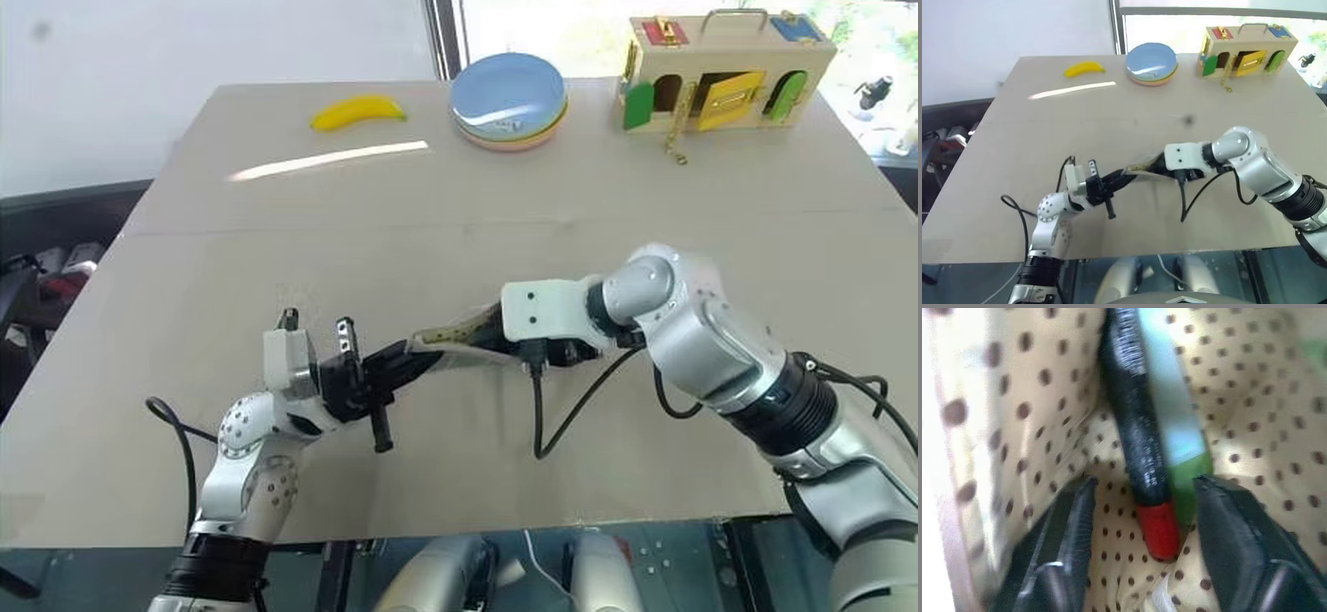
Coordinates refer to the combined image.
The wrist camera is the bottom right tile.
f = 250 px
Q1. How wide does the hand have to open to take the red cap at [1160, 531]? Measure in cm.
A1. Probably around 1.5cm.

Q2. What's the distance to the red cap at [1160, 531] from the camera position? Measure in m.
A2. The camera is 0.110m from the red cap at [1160, 531].

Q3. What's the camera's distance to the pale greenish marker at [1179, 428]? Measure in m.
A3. The pale greenish marker at [1179, 428] sits about 0.113m away.

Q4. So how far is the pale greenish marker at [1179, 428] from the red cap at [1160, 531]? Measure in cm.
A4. Close to 4.7cm.

